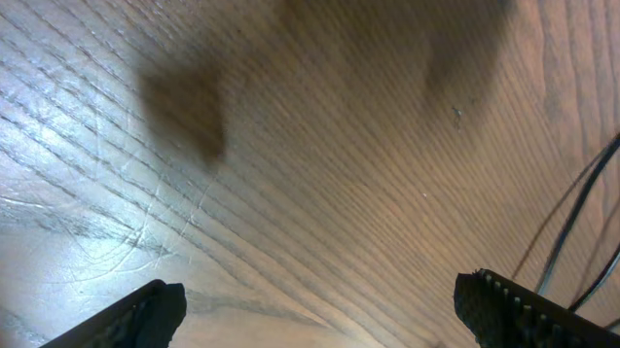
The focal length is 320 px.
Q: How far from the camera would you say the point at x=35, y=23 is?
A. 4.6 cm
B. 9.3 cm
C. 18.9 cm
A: B.
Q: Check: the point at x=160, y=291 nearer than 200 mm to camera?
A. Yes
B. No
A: A.
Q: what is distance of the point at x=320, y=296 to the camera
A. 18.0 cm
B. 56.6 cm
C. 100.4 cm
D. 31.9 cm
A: A.
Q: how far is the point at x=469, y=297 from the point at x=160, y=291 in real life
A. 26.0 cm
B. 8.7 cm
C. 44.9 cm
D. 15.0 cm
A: B.
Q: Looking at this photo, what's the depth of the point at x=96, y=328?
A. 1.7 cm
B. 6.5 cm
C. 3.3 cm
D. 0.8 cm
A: B.
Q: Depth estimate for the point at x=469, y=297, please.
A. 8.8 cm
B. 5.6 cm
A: A.
